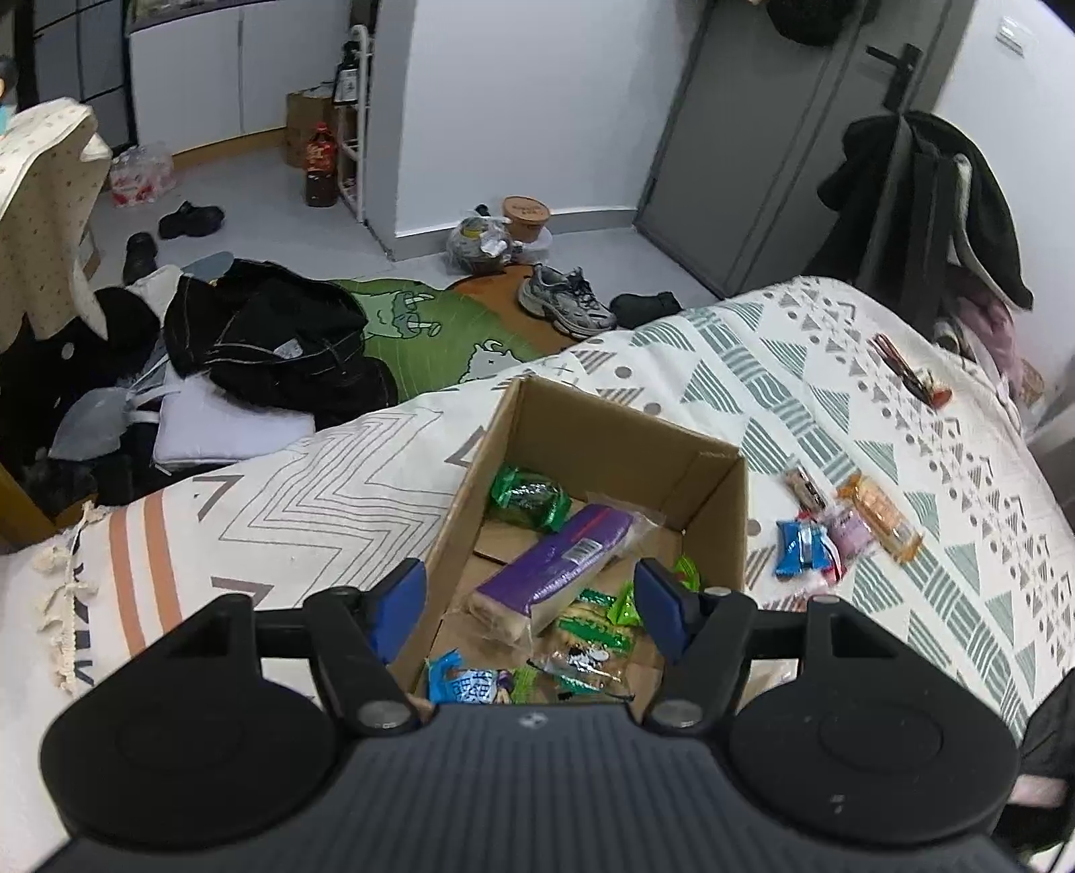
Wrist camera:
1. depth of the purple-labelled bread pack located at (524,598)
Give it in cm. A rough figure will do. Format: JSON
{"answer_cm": 26}
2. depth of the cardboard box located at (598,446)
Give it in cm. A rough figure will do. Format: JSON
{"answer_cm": 32}
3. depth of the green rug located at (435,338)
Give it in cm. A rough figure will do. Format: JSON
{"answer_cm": 110}
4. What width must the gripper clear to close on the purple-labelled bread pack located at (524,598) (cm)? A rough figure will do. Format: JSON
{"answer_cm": 4}
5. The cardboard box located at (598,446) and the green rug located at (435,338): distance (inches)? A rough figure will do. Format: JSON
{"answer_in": 34}
